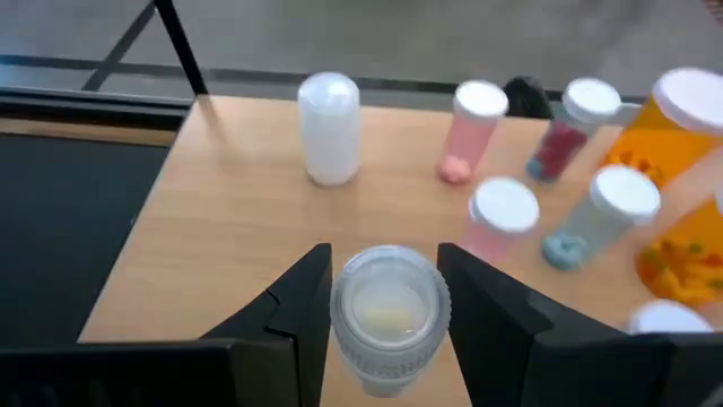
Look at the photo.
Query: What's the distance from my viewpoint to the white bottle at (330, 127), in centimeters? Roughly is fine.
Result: Roughly 19 centimeters.
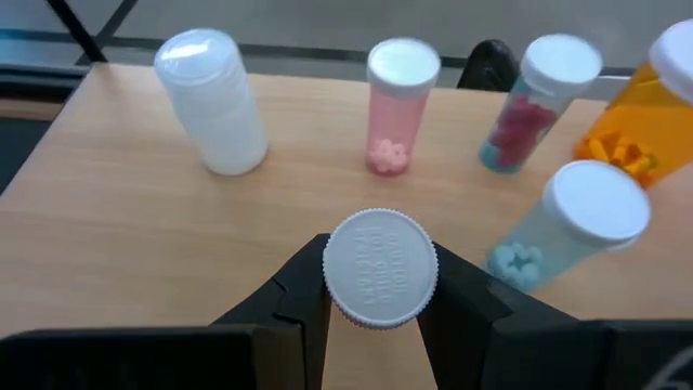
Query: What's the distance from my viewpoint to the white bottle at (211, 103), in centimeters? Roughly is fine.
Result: Roughly 14 centimeters.
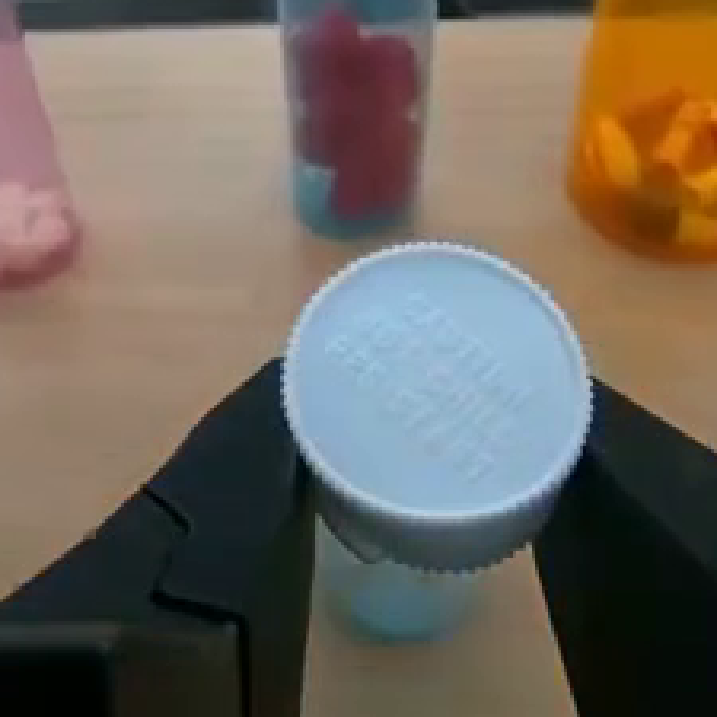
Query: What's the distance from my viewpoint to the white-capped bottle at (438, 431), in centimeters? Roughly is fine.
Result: Roughly 9 centimeters.
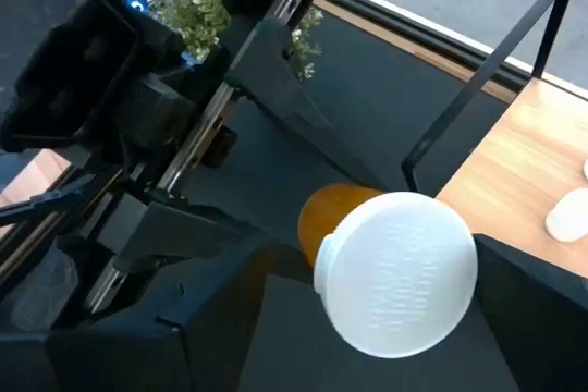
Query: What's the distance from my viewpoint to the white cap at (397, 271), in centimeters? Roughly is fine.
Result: Roughly 9 centimeters.
